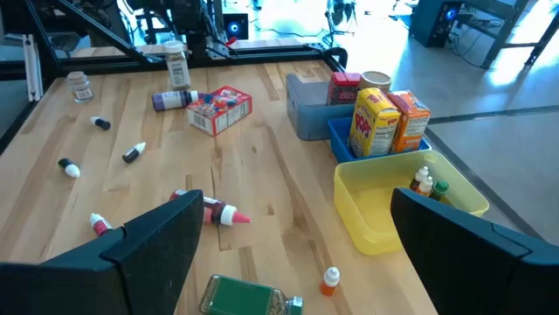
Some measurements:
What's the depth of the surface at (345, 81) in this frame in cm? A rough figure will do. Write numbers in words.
Fifty-eight centimetres
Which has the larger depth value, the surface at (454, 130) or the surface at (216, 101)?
The surface at (454, 130)
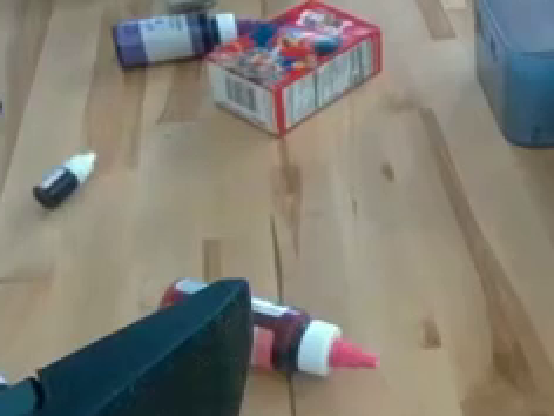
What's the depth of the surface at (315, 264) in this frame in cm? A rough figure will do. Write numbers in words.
Forty-eight centimetres
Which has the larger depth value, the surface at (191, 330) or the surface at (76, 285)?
The surface at (76, 285)
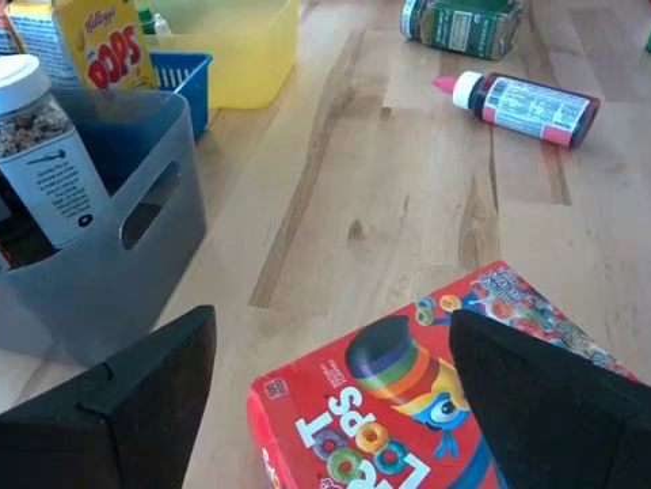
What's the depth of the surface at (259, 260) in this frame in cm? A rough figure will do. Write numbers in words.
Twenty-six centimetres
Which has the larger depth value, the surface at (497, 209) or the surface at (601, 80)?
The surface at (601, 80)
